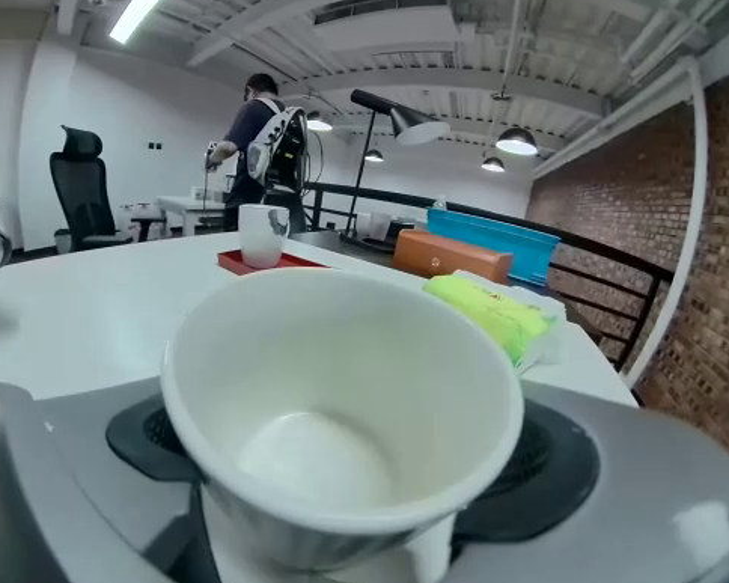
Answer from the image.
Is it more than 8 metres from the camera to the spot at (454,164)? no
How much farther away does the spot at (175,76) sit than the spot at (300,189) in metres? 0.65
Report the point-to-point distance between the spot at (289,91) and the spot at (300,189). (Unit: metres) 3.75
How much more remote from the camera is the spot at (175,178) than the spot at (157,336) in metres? 2.36
